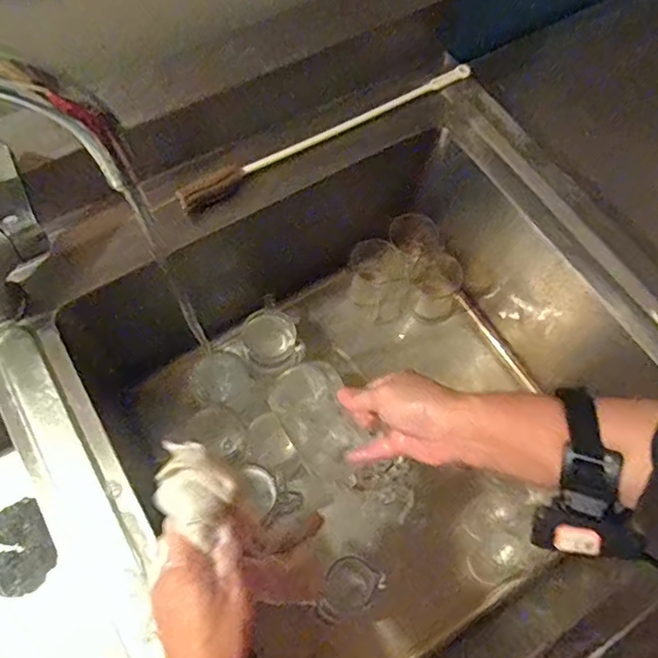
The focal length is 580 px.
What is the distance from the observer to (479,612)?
71.5 cm

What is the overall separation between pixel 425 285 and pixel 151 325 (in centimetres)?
41.2

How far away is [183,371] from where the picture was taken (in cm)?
80.3

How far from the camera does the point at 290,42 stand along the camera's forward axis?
0.680 metres

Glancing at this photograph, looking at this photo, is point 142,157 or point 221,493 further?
point 142,157

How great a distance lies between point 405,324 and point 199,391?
0.314 meters

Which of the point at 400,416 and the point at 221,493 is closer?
the point at 221,493

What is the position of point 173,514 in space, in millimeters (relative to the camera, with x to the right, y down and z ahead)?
(-111, 133, 415)

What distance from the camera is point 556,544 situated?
1.329ft

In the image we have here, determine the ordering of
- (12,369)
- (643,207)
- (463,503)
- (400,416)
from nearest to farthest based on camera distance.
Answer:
(400,416)
(12,369)
(463,503)
(643,207)

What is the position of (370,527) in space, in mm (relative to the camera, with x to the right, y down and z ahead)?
(54, 260, 758)

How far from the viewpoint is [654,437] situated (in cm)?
36.8

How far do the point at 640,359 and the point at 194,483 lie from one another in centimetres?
47.8

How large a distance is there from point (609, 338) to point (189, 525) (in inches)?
19.19

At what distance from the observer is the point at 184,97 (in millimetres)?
615

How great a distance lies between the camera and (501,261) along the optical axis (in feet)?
2.508

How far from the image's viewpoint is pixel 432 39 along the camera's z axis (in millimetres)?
741

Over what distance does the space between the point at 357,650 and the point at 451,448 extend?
39.7cm

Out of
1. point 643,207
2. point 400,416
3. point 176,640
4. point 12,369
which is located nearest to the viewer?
point 176,640

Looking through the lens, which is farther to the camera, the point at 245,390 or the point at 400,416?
the point at 245,390

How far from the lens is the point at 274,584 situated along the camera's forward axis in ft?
2.337

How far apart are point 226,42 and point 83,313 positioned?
38.1 cm

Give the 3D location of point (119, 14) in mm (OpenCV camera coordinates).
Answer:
(-203, -304, 560)
